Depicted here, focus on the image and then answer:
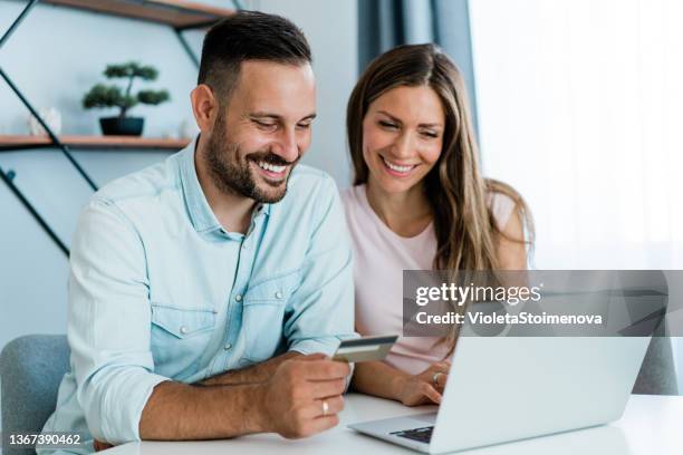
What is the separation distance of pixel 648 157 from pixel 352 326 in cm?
106

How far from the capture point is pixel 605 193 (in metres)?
2.30

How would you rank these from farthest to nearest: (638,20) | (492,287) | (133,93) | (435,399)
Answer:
(133,93) → (638,20) → (492,287) → (435,399)

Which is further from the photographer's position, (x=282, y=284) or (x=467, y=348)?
(x=282, y=284)

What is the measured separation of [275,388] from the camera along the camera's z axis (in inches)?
44.1

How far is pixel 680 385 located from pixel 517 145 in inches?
31.5

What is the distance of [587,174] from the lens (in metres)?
2.33

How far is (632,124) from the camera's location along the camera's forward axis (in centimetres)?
224

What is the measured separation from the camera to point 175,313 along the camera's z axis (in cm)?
140

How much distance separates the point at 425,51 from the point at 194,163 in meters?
0.62

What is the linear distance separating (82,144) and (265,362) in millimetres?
1564

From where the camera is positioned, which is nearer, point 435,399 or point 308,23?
point 435,399

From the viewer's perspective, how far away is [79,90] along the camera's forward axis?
2.83 meters

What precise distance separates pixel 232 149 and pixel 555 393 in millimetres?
678

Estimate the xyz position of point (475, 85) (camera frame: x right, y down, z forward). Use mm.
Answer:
(406, -429, 2549)

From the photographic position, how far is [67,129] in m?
2.82

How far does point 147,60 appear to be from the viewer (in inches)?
121

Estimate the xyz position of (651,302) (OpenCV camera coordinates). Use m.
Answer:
(0.42, 0.10, 1.14)

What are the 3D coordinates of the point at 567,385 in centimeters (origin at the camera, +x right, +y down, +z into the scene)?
(29, 21, 110)

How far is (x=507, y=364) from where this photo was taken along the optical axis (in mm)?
1026

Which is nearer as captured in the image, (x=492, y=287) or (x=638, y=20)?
(x=492, y=287)

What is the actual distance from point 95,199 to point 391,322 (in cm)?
69

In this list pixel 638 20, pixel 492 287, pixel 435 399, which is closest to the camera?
pixel 435 399
